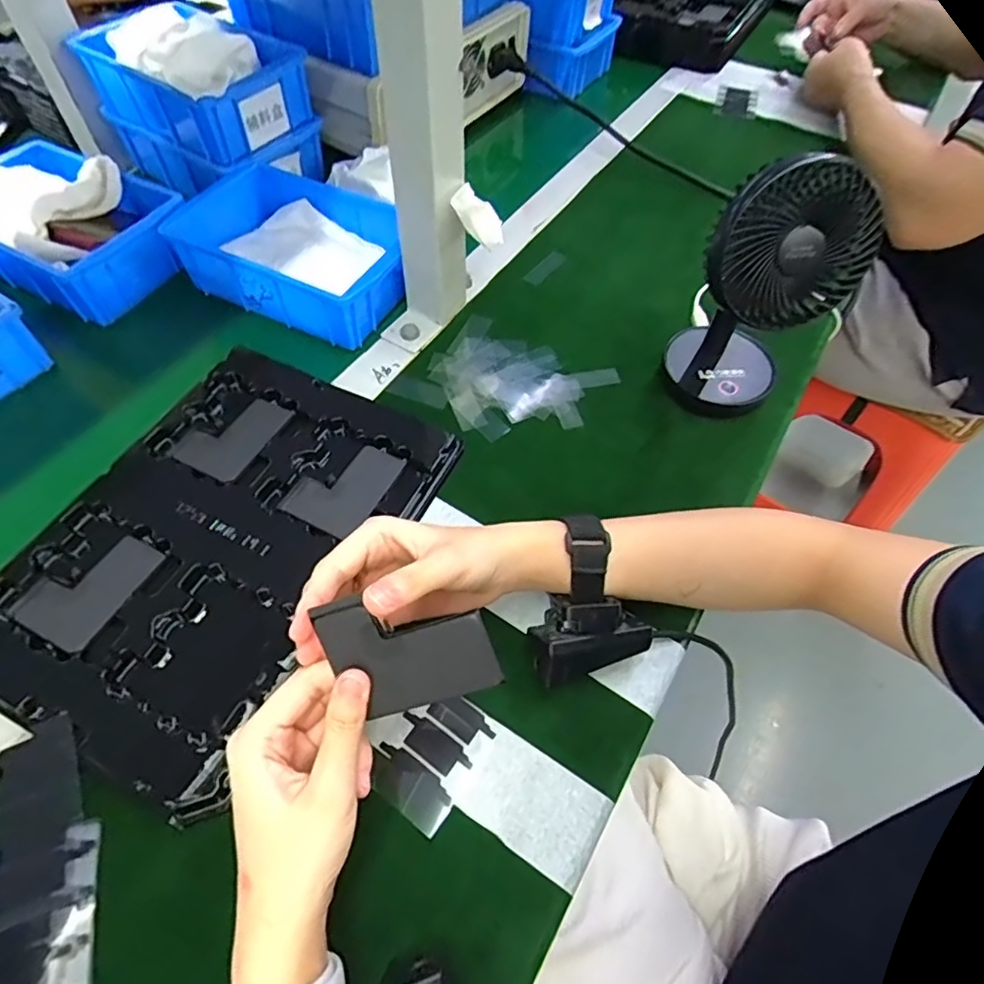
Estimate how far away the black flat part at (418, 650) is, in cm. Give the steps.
Opposite edges: (330, 668), (483, 623)
True size ~ 7.4 cm
Size in the image = sqrt((483 - 330)**2 + (668 - 623)**2) = 159 px
Focal length ~ 590 px
Depth = focal length * true size / size in the image = 590 * 7.4 / 159 = 27.5 cm
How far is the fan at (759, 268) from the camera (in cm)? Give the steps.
Opposite edges: (859, 168), (669, 391)
True size ~ 22.5 cm
Size in the image = sqrt((859 - 669)**2 + (391 - 168)**2) = 293 px
Depth = focal length * true size / size in the image = 590 * 22.5 / 293 = 45.3 cm
